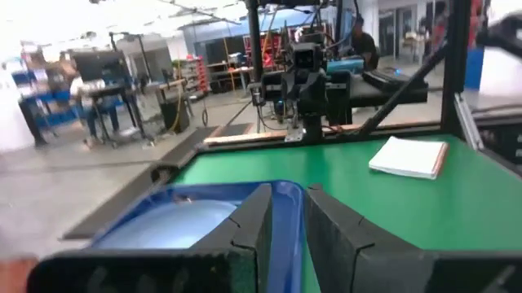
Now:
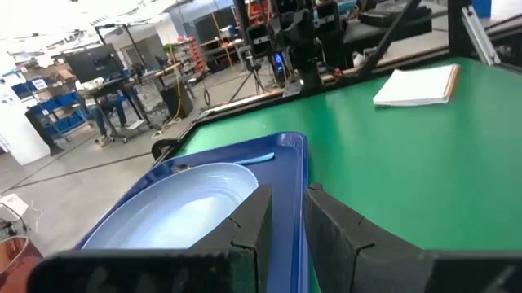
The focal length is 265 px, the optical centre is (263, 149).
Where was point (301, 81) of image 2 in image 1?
[303, 130]
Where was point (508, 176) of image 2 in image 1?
hidden
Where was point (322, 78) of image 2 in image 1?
[323, 130]
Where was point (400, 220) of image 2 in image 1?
hidden
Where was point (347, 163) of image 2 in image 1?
hidden
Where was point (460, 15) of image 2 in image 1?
[452, 99]
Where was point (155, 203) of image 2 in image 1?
[150, 231]
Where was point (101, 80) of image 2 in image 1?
[103, 82]
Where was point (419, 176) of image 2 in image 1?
hidden
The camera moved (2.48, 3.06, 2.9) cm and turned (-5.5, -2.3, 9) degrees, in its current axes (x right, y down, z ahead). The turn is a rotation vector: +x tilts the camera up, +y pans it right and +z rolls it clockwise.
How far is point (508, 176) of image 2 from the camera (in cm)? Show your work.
Match in image 1: hidden, so can't triangulate
Estimated depth ≈ 23.5 cm
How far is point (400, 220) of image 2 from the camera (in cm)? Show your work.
Match in image 1: hidden, so can't triangulate
Estimated depth ≈ 23.7 cm
